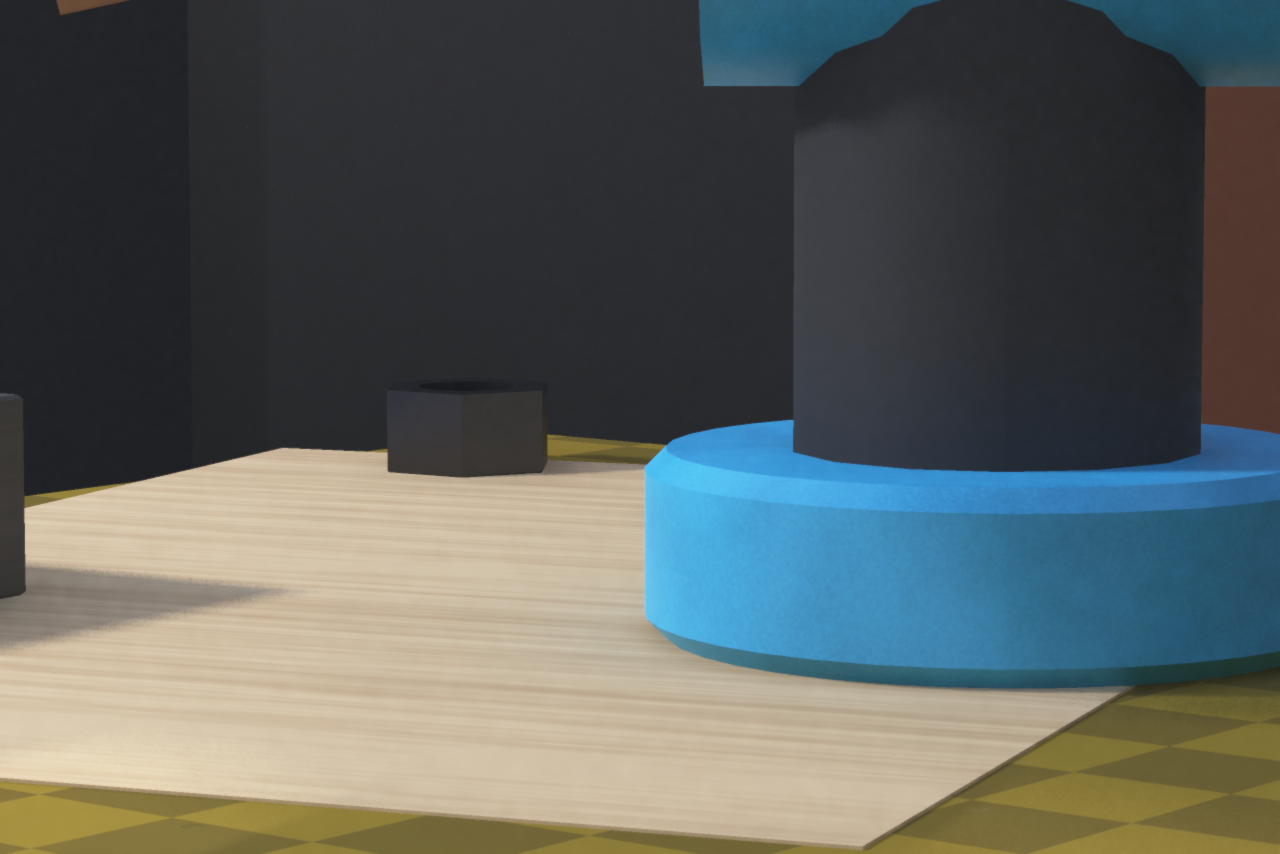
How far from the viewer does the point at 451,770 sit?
66.0 centimetres

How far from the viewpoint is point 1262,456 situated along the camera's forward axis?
778 mm

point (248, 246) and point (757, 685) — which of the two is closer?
point (757, 685)

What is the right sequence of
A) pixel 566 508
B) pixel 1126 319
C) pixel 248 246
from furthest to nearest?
1. pixel 248 246
2. pixel 566 508
3. pixel 1126 319

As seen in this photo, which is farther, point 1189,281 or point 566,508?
point 566,508

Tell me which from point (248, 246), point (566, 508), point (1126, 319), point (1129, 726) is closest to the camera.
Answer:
point (1129, 726)

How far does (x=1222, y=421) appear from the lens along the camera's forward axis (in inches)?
52.74

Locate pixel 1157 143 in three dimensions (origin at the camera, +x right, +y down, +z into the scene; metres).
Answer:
(0.093, -0.051, 0.759)

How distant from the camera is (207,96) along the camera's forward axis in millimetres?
4289

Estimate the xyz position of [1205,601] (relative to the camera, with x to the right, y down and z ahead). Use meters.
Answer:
(0.098, 0.030, 0.738)

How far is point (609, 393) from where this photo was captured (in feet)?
14.44

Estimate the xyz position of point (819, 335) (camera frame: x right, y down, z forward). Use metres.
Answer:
(0.033, -0.017, 0.773)

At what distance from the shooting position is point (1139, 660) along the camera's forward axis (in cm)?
73.3

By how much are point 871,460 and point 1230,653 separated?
7.3 centimetres

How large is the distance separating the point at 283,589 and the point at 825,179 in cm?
15.6

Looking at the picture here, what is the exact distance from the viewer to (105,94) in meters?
3.93

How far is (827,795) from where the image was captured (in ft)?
2.10

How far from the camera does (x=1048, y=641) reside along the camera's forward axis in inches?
28.75

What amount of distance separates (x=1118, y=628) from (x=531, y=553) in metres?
0.20

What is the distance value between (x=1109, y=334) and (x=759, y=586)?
0.08 meters

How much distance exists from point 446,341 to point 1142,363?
142.29 inches

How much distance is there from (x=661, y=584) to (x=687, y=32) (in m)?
3.63
